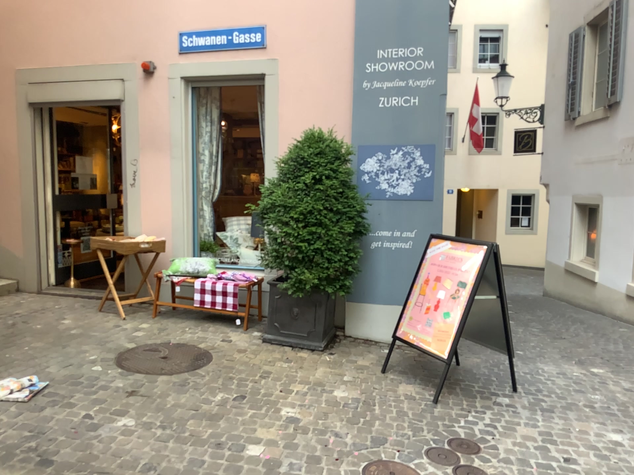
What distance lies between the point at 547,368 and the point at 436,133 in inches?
87.2

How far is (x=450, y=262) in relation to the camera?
3.87 meters

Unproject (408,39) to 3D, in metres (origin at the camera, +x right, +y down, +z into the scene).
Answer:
(0.85, -1.75, 4.63)

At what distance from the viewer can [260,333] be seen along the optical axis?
473cm

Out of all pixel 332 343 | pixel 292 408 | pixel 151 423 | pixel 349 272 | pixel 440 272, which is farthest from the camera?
pixel 332 343

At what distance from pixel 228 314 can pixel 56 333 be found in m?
1.45

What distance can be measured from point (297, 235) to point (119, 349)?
1.67 m

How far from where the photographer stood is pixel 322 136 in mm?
4289

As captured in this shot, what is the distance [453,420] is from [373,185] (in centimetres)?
226

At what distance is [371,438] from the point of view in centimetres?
291

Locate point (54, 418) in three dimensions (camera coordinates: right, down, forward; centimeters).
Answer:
(-142, 99, 289)

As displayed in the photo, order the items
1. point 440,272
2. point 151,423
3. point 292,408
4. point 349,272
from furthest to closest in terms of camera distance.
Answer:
1. point 349,272
2. point 440,272
3. point 292,408
4. point 151,423

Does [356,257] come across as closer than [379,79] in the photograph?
Yes

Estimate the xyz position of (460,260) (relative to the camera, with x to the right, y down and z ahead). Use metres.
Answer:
(1.08, 0.16, 3.82)

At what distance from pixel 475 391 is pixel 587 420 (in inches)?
28.0

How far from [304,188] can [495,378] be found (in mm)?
2104

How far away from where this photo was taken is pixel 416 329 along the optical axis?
382 centimetres

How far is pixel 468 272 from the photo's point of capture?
3629 millimetres

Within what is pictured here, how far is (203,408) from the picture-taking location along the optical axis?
316 centimetres

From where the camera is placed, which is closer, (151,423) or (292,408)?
(151,423)

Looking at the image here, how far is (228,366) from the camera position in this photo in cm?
393

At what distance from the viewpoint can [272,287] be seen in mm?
4371
